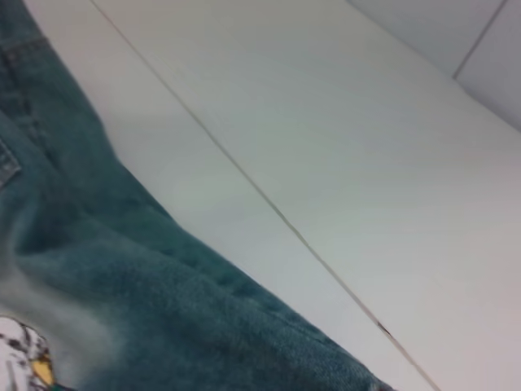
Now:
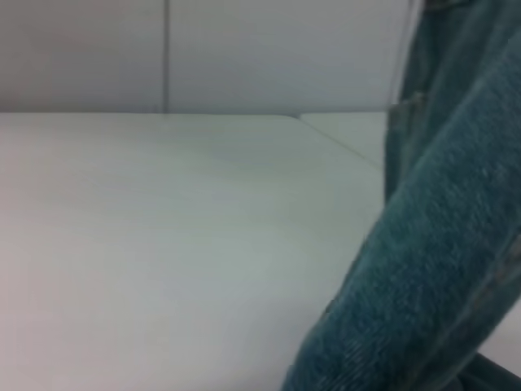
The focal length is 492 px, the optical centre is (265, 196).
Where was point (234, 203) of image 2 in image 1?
out of view
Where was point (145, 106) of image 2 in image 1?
out of view
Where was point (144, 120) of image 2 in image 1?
out of view
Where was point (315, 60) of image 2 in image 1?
out of view
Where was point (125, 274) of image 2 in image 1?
out of view
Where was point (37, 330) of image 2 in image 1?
out of view
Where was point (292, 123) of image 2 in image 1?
out of view
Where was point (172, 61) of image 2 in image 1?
out of view
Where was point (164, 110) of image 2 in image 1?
out of view
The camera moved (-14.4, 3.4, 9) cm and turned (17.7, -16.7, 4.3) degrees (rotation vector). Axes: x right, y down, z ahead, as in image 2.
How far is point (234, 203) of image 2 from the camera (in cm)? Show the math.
In image 1: out of view, so can't triangulate
Depth by eye ~ 44.6 cm
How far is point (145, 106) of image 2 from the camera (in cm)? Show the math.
In image 1: out of view, so can't triangulate
Depth by eye ~ 67.1 cm
